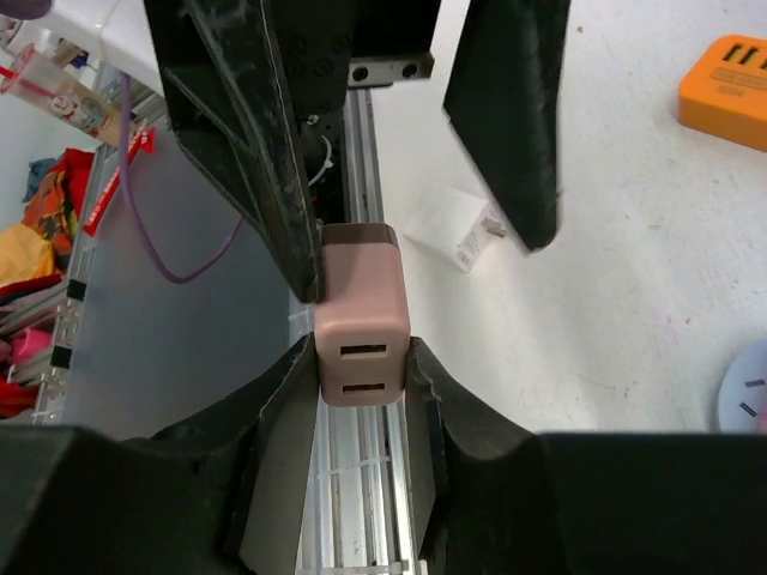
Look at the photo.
1. Would a gripper moving from the beige charger plug to the orange power strip need to go rightward in the frame?
yes
2. Which direction, left or right, is a sideways-moving arm going if it passes over the orange power strip before the beige charger plug?
left
3. With view-space z negative in front of the camera, would the beige charger plug or the orange power strip have a z of smaller magnitude? Answer the orange power strip or the beige charger plug.
the beige charger plug
4. Suppose the image is a map with north at the bottom. Is the beige charger plug north of the orange power strip?
yes
5. If the screen darkens row by row starting at the bottom, which of the orange power strip or the beige charger plug goes dark first?
the beige charger plug
